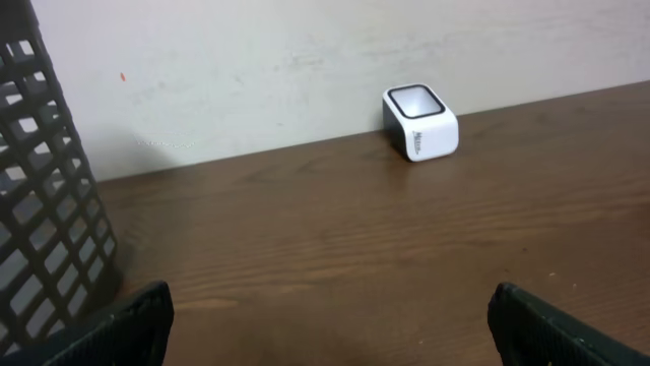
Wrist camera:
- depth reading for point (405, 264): 342 mm.
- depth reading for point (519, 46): 623 mm.
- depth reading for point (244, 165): 590 mm.
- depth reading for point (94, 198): 324 mm.
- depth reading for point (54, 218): 257 mm.
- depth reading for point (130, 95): 544 mm.
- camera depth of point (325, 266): 353 mm.
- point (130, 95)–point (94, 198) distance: 290 mm.
